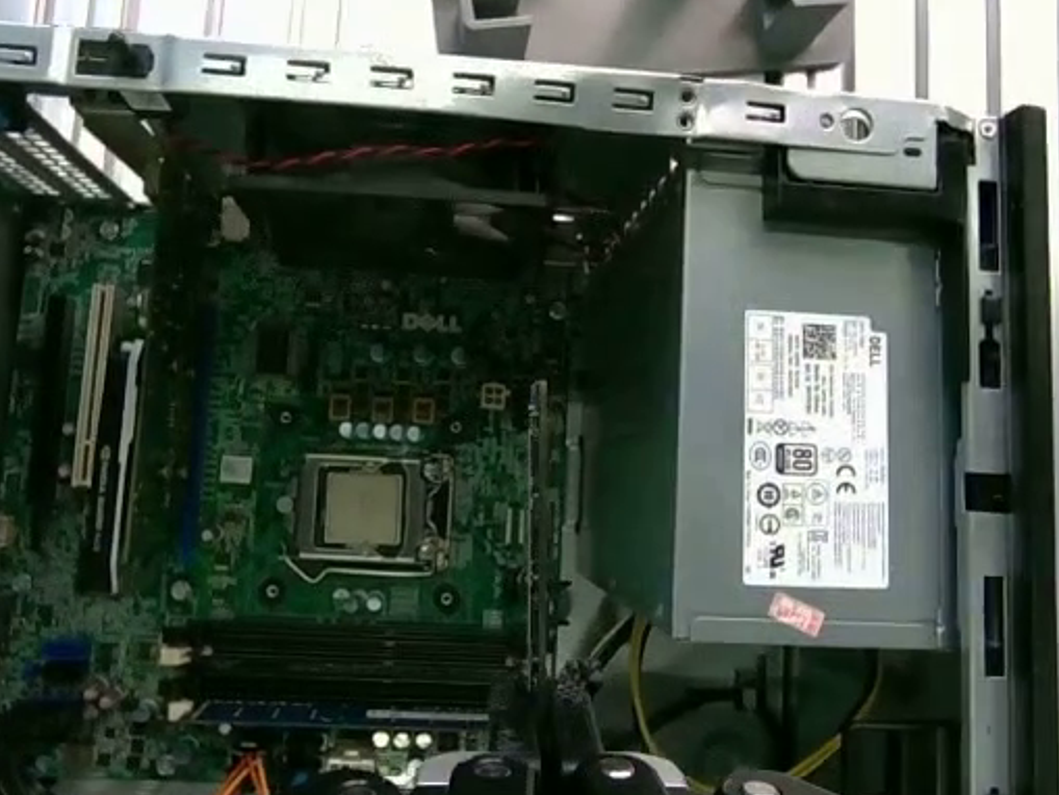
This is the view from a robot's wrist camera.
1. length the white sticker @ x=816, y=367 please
approx. 7.6 centimetres
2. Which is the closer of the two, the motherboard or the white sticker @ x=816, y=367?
the white sticker
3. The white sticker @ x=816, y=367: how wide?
approx. 4.1 centimetres
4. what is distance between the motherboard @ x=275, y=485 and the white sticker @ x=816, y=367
approx. 22.8 centimetres
